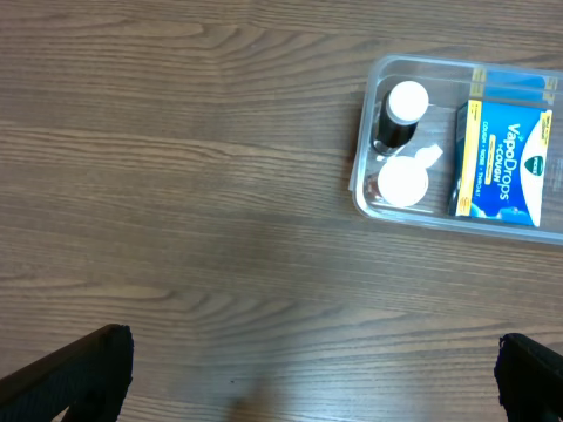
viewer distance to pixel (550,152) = 0.375 m.
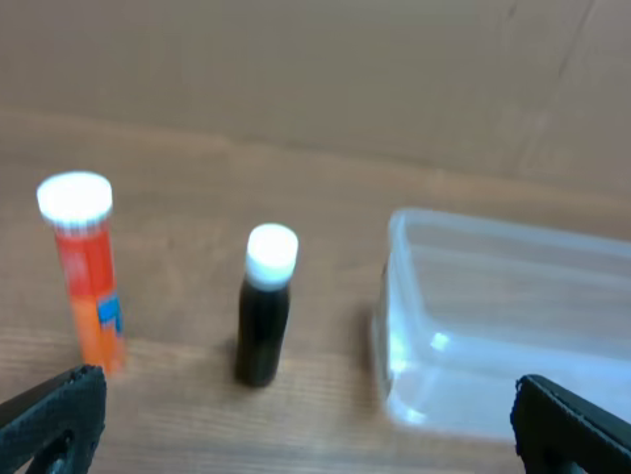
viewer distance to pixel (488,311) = 0.396 m.
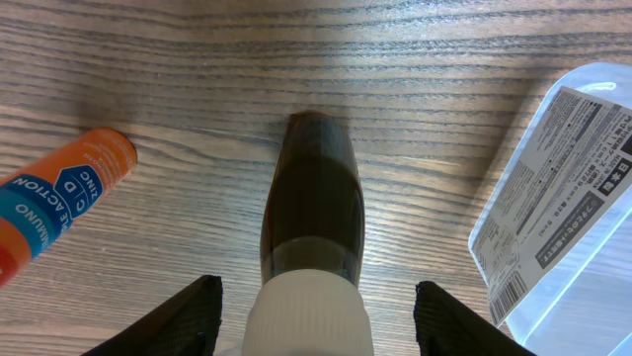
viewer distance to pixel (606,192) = 0.099 m.
